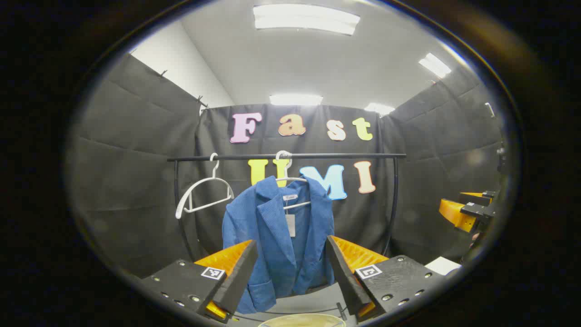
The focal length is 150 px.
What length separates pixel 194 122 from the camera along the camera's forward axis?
1135 mm

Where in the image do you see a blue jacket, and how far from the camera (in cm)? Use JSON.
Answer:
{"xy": [279, 236], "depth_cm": 32.7}

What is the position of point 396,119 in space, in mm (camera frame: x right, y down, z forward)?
(968, -478, 999)

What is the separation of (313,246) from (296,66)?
2.833 m

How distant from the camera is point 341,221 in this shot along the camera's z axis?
1009mm

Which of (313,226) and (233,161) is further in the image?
(233,161)

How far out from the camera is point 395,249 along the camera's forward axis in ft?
2.244

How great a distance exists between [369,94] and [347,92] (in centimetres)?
49.6

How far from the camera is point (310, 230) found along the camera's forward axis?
43.4 cm

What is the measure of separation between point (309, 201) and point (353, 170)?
748mm

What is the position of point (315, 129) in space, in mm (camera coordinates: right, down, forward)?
(219, -358, 1215)

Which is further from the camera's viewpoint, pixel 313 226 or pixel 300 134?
pixel 300 134

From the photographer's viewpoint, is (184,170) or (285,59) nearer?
(184,170)

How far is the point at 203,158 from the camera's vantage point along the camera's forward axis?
46.2 centimetres

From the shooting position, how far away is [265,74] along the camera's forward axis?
2242mm

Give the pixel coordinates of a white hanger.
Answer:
[290,181]

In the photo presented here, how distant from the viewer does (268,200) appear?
36.1 cm

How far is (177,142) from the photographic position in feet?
3.021

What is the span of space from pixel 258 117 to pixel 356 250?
133.4cm
